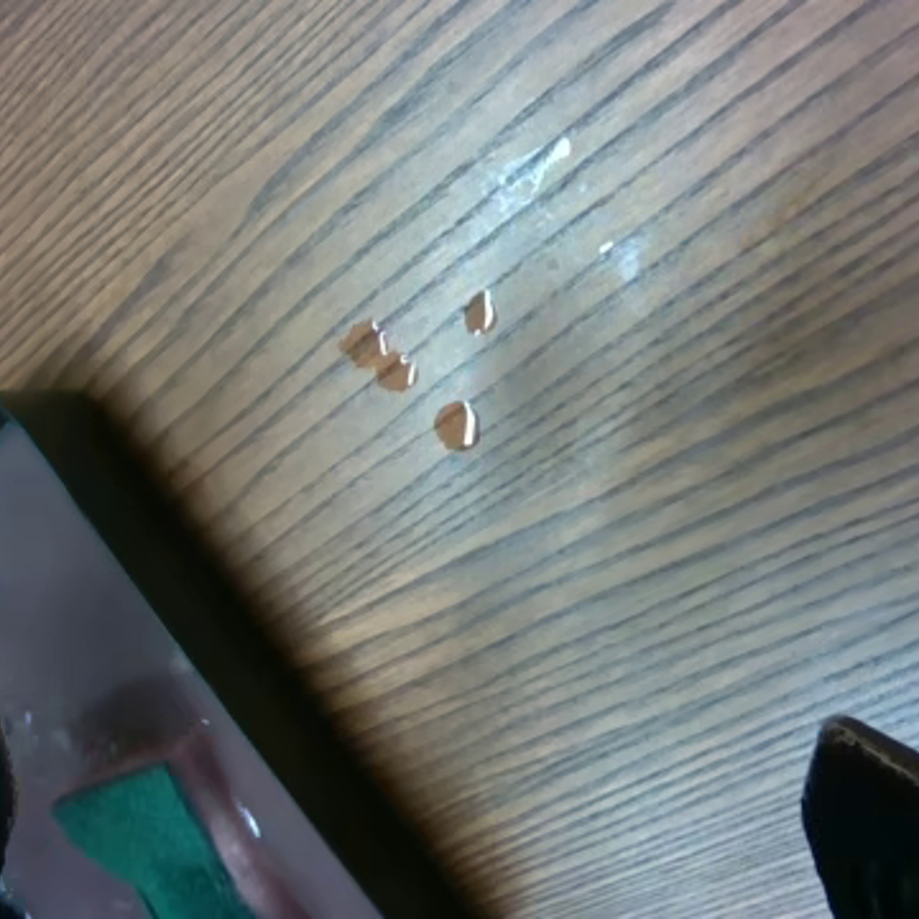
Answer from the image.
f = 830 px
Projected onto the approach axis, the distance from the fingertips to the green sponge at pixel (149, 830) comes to 11.6 centimeters.
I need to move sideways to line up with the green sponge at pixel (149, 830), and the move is 8.2 centimeters to the left.
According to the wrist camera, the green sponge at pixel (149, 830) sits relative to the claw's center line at 14.5 centimeters down.
